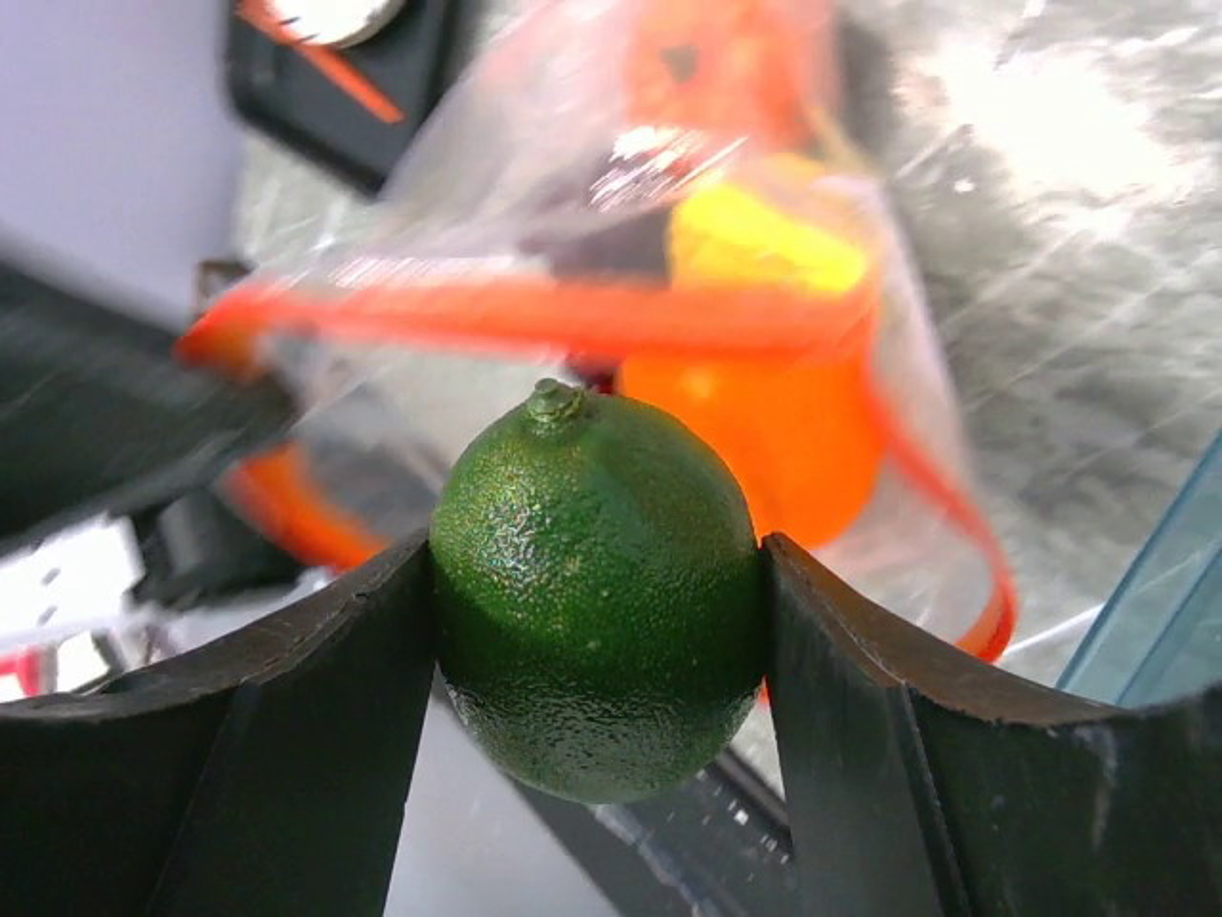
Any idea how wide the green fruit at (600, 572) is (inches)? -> 2.1 inches.
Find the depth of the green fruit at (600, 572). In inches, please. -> 4.5 inches.
